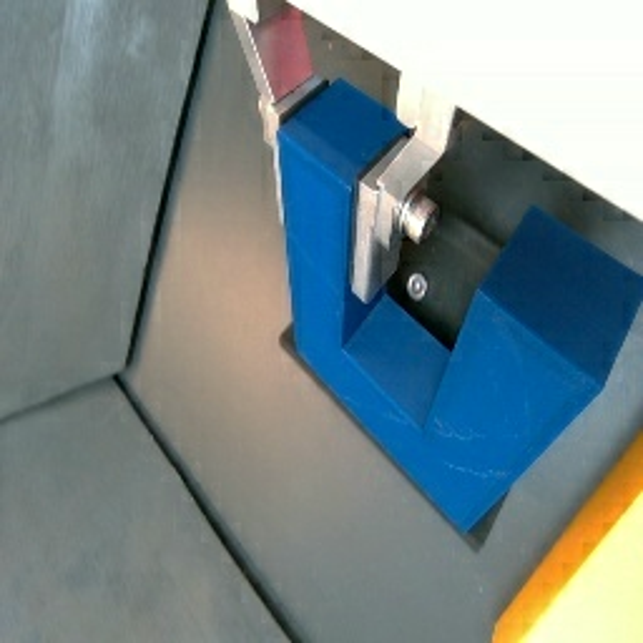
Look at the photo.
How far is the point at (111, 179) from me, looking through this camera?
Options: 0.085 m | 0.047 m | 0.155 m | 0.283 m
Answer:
0.283 m
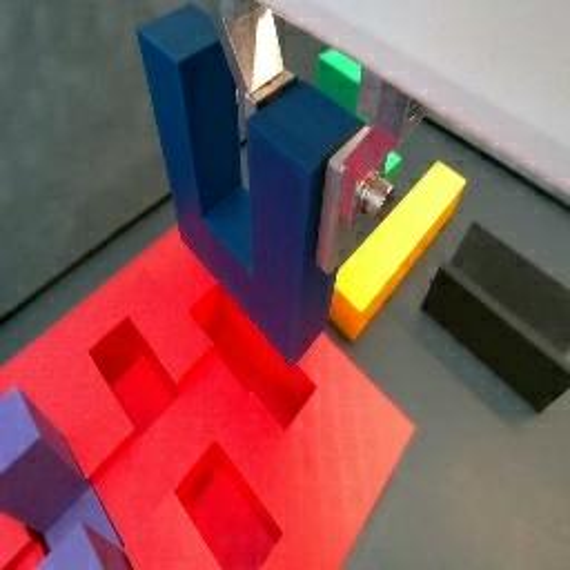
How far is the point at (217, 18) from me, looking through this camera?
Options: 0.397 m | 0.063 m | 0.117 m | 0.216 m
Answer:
0.117 m
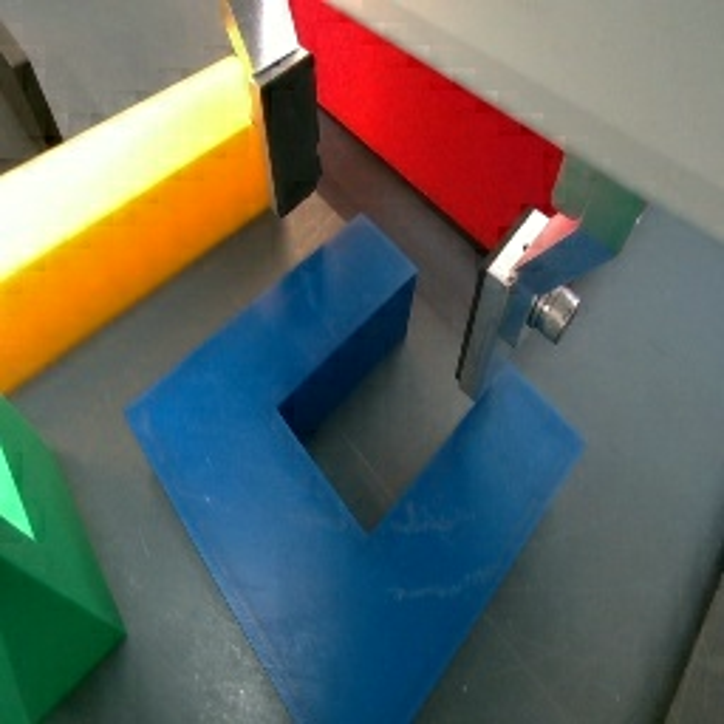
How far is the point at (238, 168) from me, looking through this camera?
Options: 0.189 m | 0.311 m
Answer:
0.189 m
